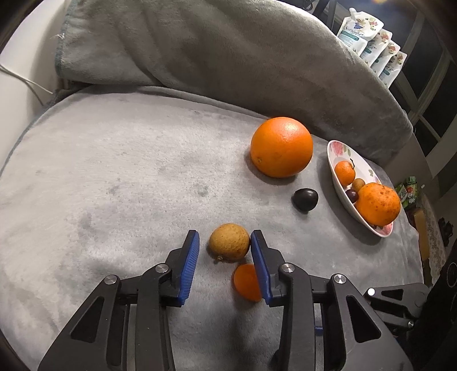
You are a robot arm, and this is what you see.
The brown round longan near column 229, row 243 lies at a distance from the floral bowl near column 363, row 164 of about 0.317 m.
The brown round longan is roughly 0.028 m across.
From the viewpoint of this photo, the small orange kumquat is 0.103 m away.
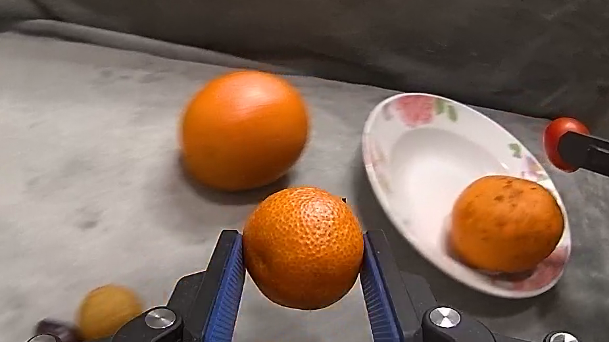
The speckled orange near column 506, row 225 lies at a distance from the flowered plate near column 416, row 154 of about 0.107 m.
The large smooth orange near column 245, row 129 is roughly 0.071 m across.
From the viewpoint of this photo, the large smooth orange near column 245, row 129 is 0.200 m away.
